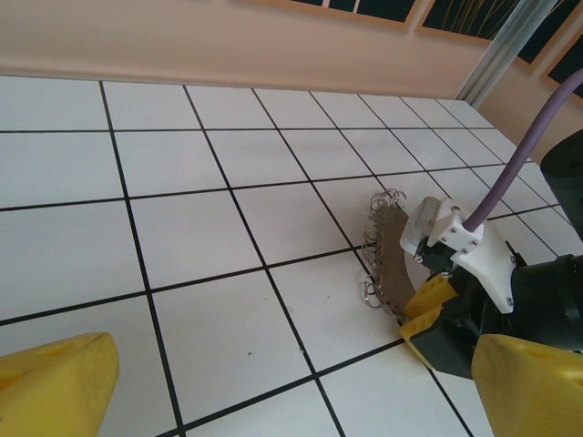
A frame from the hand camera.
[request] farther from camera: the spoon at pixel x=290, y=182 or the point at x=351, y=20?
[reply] Not in this picture.
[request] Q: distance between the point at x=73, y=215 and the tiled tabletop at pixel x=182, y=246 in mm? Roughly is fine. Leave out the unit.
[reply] 93
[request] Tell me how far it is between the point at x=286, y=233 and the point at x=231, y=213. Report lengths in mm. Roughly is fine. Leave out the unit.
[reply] 57
